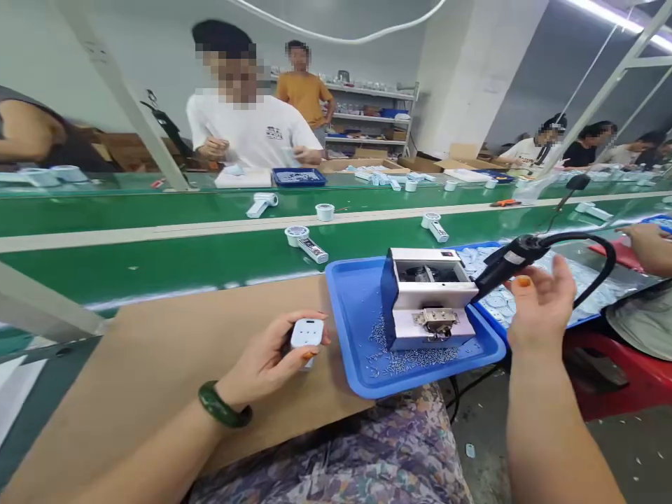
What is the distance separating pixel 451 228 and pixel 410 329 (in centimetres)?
448.0

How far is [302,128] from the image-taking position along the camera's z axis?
4.222 ft

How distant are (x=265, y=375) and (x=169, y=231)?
0.664 meters

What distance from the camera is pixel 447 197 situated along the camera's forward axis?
3.786 ft

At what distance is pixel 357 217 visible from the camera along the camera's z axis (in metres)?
0.779

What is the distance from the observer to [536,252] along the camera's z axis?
0.203m

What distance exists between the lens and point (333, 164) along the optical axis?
63.52 inches

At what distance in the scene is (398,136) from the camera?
3.436 m

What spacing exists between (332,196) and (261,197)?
1.188 ft

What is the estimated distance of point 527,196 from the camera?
916mm

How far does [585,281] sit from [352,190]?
3.261ft

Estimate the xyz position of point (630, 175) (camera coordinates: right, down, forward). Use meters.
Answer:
(2.970, -1.049, 1.625)

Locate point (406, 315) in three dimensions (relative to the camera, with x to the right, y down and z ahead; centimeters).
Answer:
(10.9, 13.0, 32.8)

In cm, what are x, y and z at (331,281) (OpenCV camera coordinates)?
(-0.5, 8.2, 47.4)

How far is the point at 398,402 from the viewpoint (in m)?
0.404

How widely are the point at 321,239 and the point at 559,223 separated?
128.0cm

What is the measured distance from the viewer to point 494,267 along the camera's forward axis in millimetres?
262

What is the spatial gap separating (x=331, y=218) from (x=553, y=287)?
0.644 m
